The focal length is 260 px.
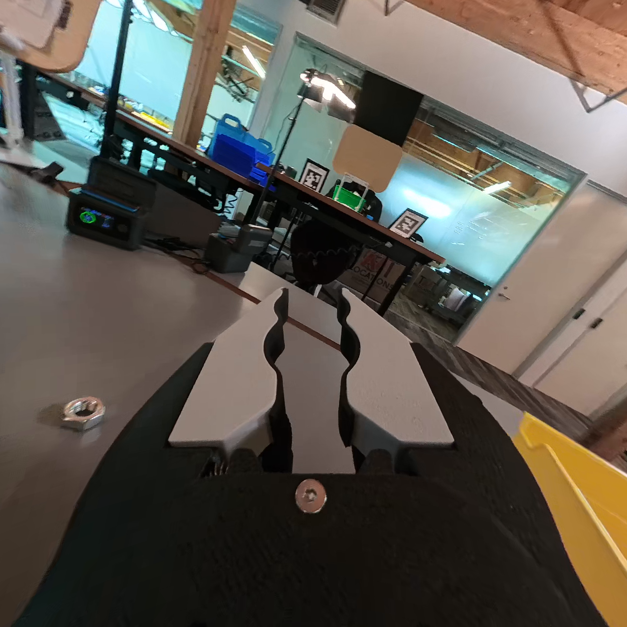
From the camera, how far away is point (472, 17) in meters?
2.70

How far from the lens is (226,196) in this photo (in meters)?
2.37

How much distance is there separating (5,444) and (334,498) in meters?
0.17

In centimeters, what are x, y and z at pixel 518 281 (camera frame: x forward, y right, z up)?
(340.3, 265.1, 40.8)

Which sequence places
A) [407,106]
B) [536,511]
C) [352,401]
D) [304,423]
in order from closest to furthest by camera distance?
1. [536,511]
2. [352,401]
3. [304,423]
4. [407,106]

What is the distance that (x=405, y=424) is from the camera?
6.7 centimetres

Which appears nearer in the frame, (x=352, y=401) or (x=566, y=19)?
(x=352, y=401)

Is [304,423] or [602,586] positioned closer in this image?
[602,586]

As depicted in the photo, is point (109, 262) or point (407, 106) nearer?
point (109, 262)

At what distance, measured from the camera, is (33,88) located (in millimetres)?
571

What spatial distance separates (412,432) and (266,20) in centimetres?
466.2

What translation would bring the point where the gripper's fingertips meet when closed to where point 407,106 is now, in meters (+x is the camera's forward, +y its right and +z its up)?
(1.047, 0.429, 0.933)

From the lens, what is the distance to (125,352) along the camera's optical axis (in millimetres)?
203

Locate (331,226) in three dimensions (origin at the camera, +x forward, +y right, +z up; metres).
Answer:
(1.578, 0.111, 0.522)

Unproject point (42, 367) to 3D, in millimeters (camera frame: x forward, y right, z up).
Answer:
(165, -169, -34)

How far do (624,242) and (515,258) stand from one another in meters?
1.08

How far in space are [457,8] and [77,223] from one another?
4244mm

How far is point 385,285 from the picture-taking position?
3887 mm

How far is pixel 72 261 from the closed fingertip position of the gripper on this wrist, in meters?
0.28

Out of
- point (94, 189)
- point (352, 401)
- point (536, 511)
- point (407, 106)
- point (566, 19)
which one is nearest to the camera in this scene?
point (536, 511)

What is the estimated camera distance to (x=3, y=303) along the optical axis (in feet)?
0.63

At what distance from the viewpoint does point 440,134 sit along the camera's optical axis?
3228 mm

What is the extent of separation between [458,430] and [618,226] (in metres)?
4.69

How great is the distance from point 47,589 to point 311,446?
0.18 meters

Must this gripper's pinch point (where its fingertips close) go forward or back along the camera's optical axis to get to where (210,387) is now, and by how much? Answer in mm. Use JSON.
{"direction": "back", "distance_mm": 76}

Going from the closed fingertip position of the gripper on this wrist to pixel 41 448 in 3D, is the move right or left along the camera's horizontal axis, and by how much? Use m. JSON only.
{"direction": "left", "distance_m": 0.134}

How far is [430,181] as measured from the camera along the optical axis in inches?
131.22
